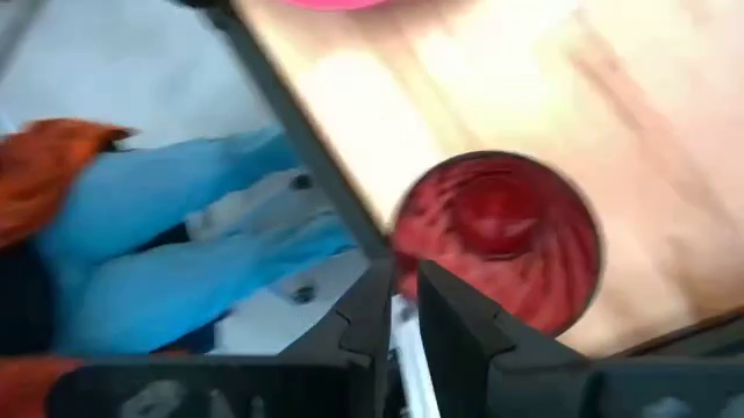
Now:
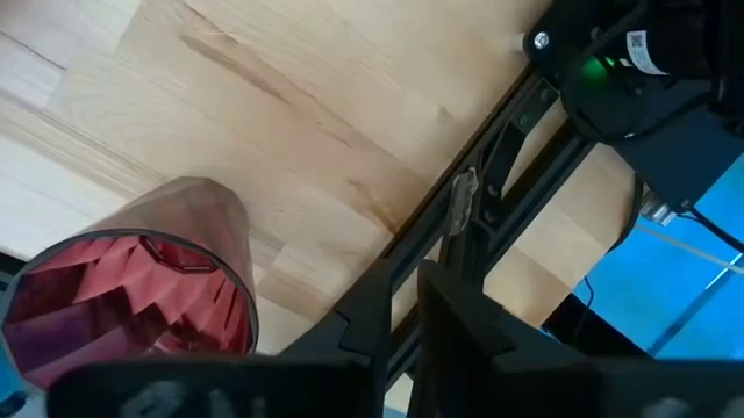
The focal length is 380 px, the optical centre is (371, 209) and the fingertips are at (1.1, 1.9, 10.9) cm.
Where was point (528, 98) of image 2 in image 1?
out of view
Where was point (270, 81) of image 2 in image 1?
[636, 113]
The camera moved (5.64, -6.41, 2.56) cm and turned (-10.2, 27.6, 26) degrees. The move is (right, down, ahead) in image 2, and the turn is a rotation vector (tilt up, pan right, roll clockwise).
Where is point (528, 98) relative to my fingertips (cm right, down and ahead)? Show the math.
In image 1: out of view, so can't triangulate
Depth: about 24.2 cm
Right of the camera: about 10.1 cm
Down from the camera: about -7.2 cm
From the fingertips = (right, down, depth) - fingertips = (10.1, -7.2, 24.2) - (1.1, 1.9, 10.9) = (9.0, -9.1, 13.3) cm
Between the fingers? no
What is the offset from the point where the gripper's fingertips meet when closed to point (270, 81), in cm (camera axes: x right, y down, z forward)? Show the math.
In image 1: (636, 113)
Lens distortion: small
Corrected for the turn = (636, 113) rotated by (10.2, -27.6, -26) degrees = (361, -2)
Parallax in x = 361 - 270 = 91 px
Pixels from centre = 361 - 371 = -10 px
Depth = (focal length * move right - pixels from centre * move ahead) / parallax = (380 * 5.64 - (-10) * 2.56) / 91 = (2143.2 - (-25.6)) / 91 = 2168.8 / 91 = 23.8 cm
Right of the camera = (x - centre x) * depth / focal length = (270 - 371) * 23.8 / 380 = -6.3 cm
Down from the camera = (y - centre y) * depth / focal length = (81 - 209) * 23.8 / 380 = -8.0 cm
From the fingertips = (right, down, depth) - fingertips = (-6.3, -8.0, 23.8) - (1.1, 1.9, 10.9) = (-7.4, -9.9, 12.9) cm
Between the fingers? no
